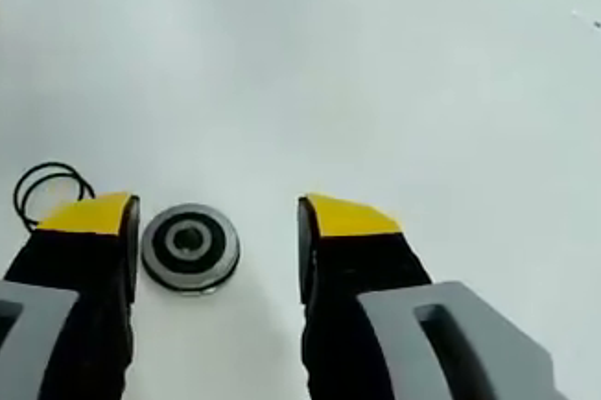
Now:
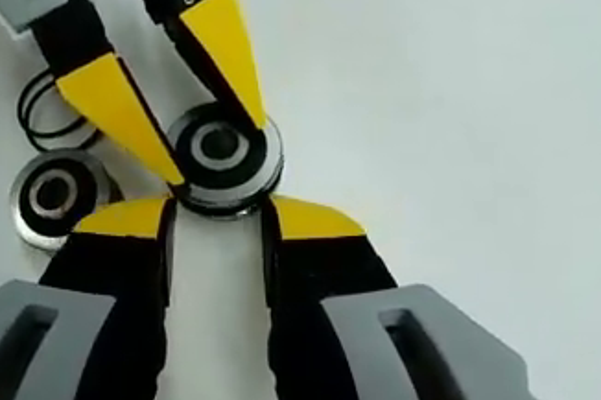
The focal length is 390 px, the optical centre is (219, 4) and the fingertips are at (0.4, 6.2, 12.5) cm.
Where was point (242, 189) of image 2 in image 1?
[207, 275]
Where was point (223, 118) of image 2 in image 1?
[193, 218]
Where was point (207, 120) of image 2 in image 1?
[179, 219]
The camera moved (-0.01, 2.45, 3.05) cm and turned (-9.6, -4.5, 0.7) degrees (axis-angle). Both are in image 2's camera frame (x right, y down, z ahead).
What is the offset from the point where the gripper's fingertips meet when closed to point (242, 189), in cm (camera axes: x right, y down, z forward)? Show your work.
In image 1: (207, 275)
Lens distortion: too large to triangulate
Depth ≈ 11.5 cm
Right of the camera ≈ 0.7 cm
Down from the camera ≈ 5.9 cm
Offset = (right, down, depth) - fingertips = (0.7, 5.9, 11.5) - (0.4, 6.2, 12.5) = (0.3, -0.3, -1.0) cm
Between the fingers? yes
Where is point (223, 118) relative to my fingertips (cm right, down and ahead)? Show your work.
In image 1: (193, 218)
Lens distortion: too large to triangulate
Depth ≈ 13.4 cm
Right of the camera ≈ 0.2 cm
Down from the camera ≈ 4.1 cm
Offset = (right, down, depth) - fingertips = (0.2, 4.1, 13.4) - (0.4, 6.2, 12.5) = (-0.2, -2.1, 0.9) cm
Between the fingers? no
